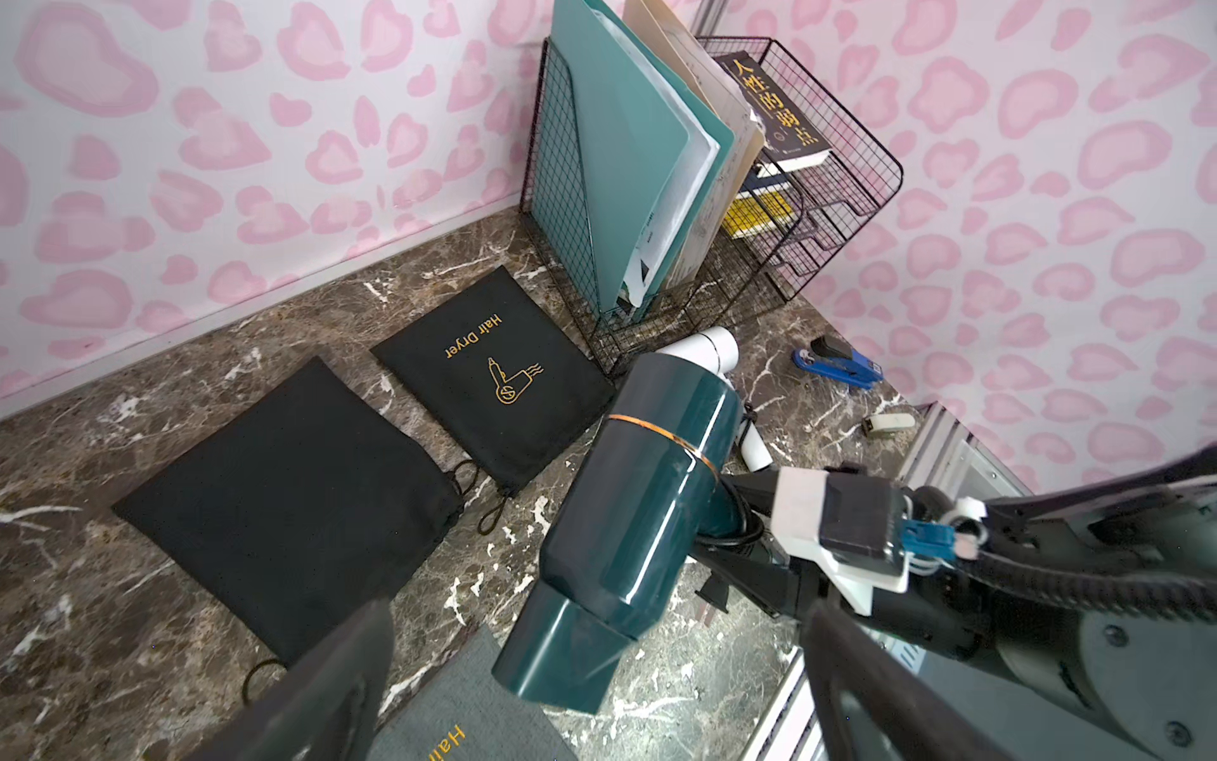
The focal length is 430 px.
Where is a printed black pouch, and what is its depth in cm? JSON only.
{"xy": [501, 381], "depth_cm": 55.5}
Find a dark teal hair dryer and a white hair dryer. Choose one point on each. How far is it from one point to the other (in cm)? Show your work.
Dark teal hair dryer: pixel (645, 501), depth ≈ 19.3 cm
White hair dryer: pixel (711, 342), depth ≈ 60.0 cm
Gap across the image ≈ 17.4 cm
Depth gap = 60.0 - 19.3 = 40.7 cm
Distance = √(gap across the image² + depth gap²) = √(17.4² + 40.7²) = 44.3 cm
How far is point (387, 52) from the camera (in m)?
0.446
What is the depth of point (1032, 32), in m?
0.515
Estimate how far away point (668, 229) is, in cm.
47.8
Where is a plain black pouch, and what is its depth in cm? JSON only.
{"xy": [283, 501], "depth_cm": 42.2}
